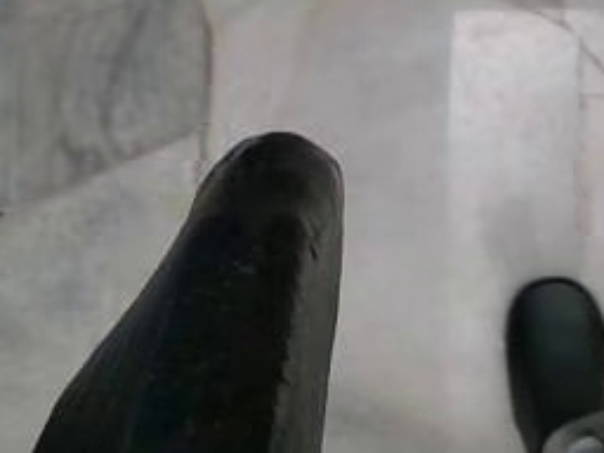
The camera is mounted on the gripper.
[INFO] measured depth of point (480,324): 25.7 inches.
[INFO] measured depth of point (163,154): 27.6 inches.
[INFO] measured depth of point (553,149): 25.4 inches.
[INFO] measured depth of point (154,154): 27.7 inches.
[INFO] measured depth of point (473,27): 25.8 inches.
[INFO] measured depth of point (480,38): 25.8 inches.
